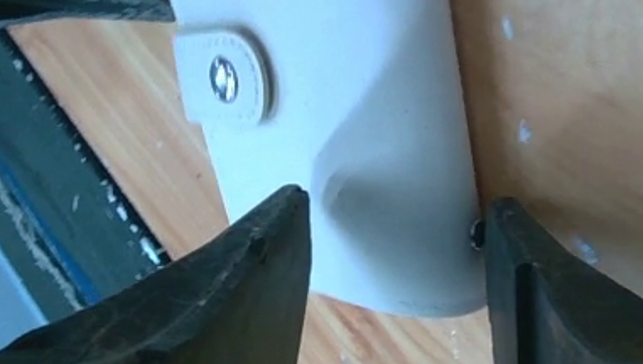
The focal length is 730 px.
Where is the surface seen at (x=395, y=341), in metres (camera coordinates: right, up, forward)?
(0.020, -0.042, 0.193)

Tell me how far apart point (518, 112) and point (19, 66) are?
0.765 feet

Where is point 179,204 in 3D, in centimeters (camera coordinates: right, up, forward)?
(-4.6, -0.7, 25.1)

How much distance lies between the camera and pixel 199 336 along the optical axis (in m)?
0.08

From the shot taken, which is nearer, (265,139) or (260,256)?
(260,256)

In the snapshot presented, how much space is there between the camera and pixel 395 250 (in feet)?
0.50

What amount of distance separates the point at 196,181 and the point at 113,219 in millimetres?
68

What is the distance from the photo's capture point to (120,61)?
9.72 inches

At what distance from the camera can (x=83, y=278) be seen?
0.33 m

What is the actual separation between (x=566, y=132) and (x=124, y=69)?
0.16 m

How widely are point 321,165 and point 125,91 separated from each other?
120 mm

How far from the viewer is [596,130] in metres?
0.13

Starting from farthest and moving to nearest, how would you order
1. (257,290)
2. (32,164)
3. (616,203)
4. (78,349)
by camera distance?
(32,164), (616,203), (257,290), (78,349)

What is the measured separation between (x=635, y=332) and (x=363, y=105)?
80 millimetres

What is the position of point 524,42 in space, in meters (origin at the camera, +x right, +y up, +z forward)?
(0.039, 0.026, 0.133)

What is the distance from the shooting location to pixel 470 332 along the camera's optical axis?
0.17m

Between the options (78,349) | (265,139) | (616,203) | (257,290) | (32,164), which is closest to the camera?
(78,349)

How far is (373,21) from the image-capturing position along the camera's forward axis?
0.442ft

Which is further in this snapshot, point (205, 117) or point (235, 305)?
point (205, 117)

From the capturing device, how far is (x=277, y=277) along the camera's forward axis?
0.379 feet

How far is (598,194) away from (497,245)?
2.6cm

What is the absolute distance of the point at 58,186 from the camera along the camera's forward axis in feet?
1.04

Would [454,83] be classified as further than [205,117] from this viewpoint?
No
